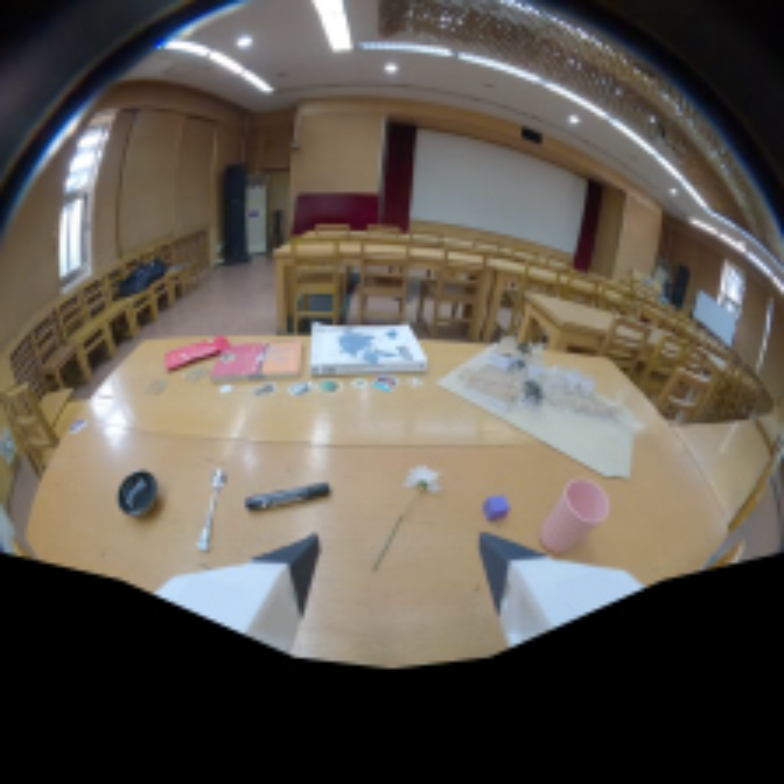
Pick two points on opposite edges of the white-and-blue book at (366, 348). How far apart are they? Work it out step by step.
Actual span ≈ 27.8 cm
Edges: (313, 348), (421, 348)
Apparent span = 421 - 313 = 108 px
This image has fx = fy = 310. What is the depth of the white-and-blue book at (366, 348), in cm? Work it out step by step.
Distance = focal length · actual span / apparent span = 310 · 27.8 / 108 = 79.8 cm
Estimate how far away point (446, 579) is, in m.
0.348
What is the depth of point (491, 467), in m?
0.520
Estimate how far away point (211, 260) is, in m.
4.616
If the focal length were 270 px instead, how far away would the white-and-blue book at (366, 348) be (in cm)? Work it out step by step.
Distance = focal length · actual span / apparent span = 270 · 27.8 / 108 = 69.5 cm
